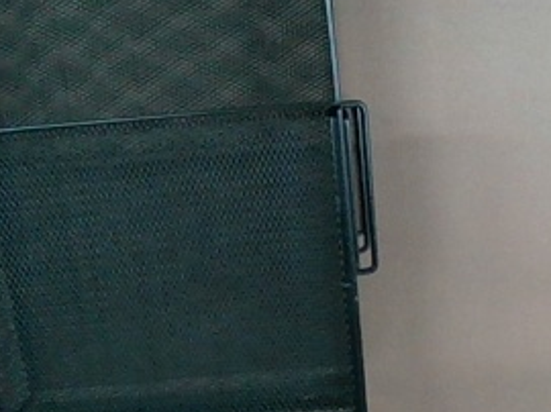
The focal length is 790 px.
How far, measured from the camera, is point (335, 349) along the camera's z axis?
21.65 inches

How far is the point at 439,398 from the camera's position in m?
0.560

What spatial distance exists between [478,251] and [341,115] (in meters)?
0.197

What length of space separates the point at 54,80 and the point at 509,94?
0.999 feet

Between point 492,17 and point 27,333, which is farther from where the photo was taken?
point 27,333

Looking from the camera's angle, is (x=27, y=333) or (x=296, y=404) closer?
(x=296, y=404)

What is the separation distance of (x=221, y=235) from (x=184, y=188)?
0.040 m

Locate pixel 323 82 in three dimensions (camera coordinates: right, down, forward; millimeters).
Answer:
(33, -82, 537)

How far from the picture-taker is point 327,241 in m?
0.541

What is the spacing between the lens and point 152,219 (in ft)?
1.796

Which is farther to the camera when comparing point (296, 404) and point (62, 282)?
point (62, 282)

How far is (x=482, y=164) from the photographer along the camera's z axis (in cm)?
53.7

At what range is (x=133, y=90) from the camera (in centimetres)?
54.6

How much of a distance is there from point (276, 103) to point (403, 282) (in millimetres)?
152

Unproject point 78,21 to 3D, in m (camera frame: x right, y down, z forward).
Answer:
(-0.127, -0.120, 0.543)

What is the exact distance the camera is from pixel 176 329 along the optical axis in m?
0.556

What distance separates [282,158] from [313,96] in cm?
4.6

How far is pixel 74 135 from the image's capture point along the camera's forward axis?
1.785ft

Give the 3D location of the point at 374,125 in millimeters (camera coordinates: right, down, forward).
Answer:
(68, -54, 539)

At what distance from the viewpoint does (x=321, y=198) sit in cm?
53.9

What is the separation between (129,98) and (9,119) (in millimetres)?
83
